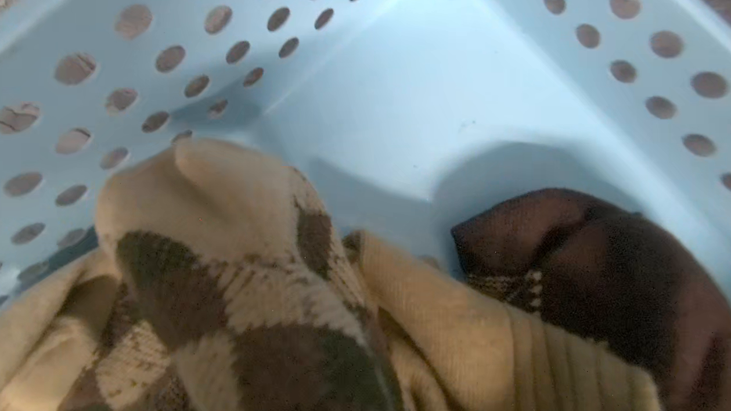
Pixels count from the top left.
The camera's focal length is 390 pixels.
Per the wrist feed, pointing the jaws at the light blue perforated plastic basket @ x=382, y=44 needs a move up.
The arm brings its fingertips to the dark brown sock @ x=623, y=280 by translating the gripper 3 inches to the right, 1 inch up and 0 inches forward.
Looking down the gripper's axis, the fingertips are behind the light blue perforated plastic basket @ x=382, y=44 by 3 inches.
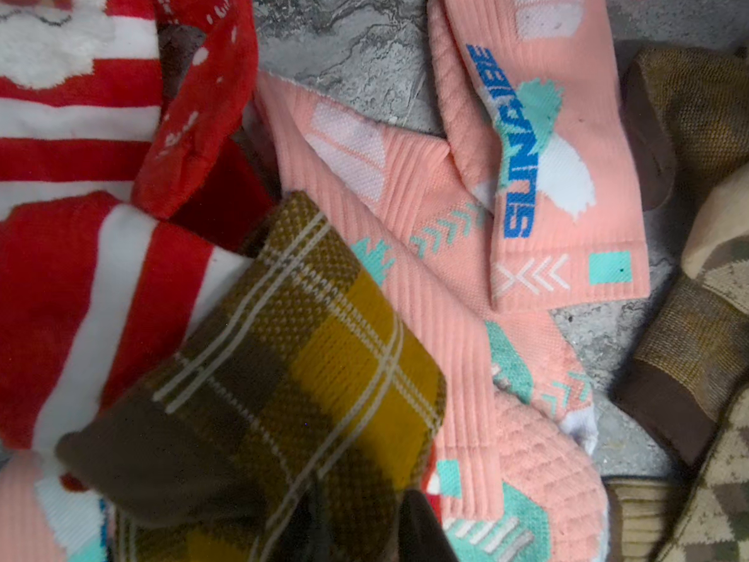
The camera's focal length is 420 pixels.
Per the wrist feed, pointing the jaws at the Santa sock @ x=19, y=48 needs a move up.
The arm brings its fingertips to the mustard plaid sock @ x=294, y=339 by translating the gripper 1 inch to the left, 1 inch up and 1 inch forward.
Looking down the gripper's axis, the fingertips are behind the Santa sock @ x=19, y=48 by 4 inches.
